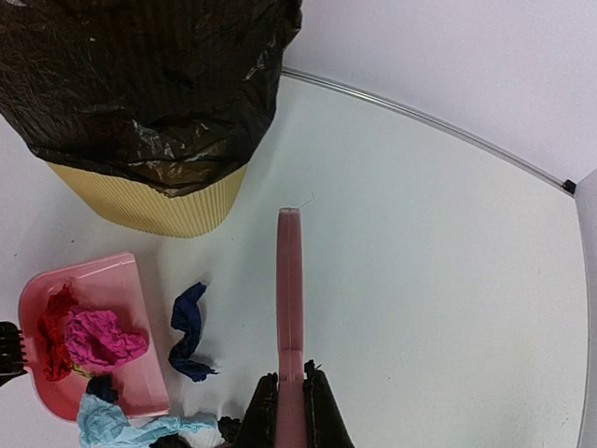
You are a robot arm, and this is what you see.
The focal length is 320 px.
i need the depth for point (516, 264)
A rough figure will do.
Maybe 38 cm.
What depth does the camera see point (200, 118) at? A rough figure will do.
16 cm or so.
depth from camera for point (516, 159)
A rough figure will do.
Roughly 50 cm.
If I'm looking through this camera, how far away is point (465, 242)? A rough figure will do.
It's roughly 39 cm from the lens.
Checking: how far is point (365, 42) from my camera right now? A rough figure will do.
Roughly 44 cm.
For the log: distance between point (173, 282) and point (365, 42)? A rough figure will do.
About 44 cm apart.
From where this photo was taken, how far away is point (173, 282)? A rough figure will do.
33 cm or so.
what's the real distance point (200, 118) to point (516, 159)
A rough figure will do.
Just about 59 cm.
